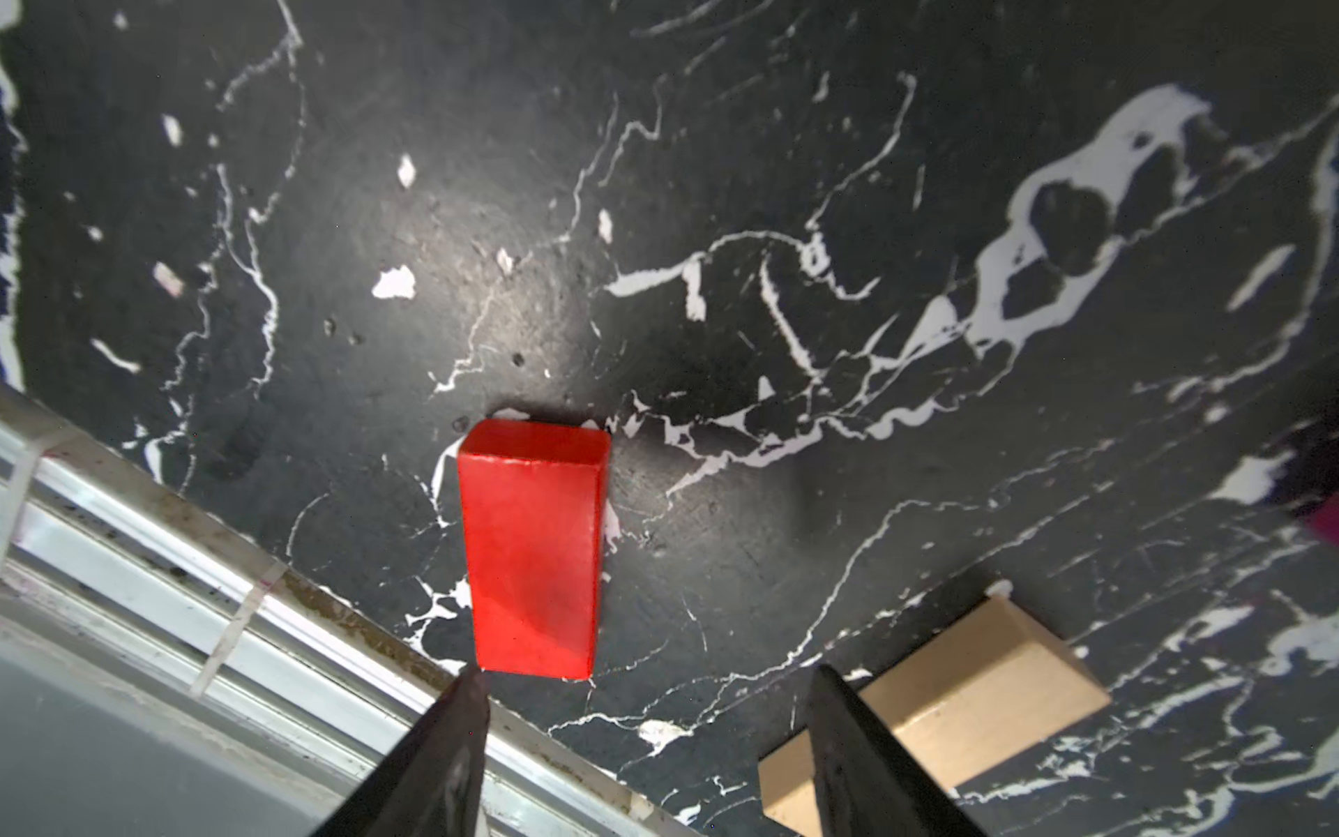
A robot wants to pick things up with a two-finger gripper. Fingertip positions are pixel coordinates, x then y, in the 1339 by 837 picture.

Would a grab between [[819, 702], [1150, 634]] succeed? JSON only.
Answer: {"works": true}

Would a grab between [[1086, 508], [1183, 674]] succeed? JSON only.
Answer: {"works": false, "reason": "misses"}

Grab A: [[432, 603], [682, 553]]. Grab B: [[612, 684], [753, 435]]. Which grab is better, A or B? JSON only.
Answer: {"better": "A", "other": "slips"}

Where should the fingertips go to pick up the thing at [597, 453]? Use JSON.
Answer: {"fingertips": [[441, 529], [651, 558]]}

